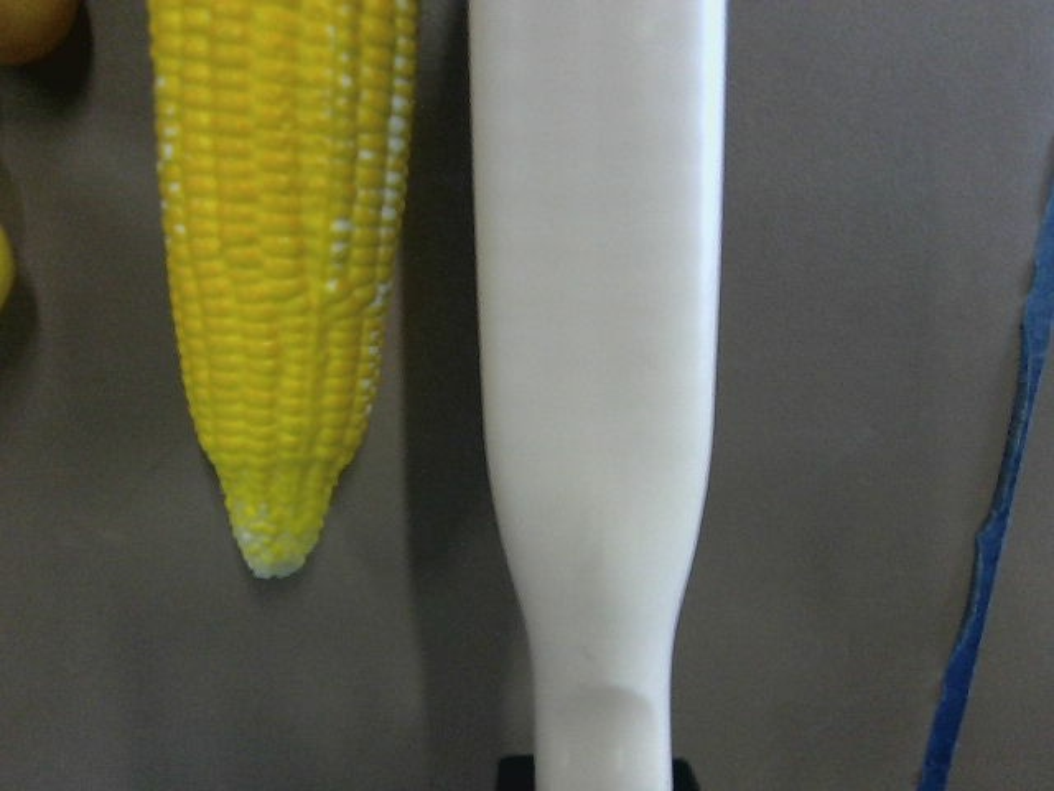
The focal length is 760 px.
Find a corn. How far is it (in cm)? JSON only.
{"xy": [284, 98], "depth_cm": 14.3}
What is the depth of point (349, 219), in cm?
15.4
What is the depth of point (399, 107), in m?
0.155
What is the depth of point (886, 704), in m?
0.242
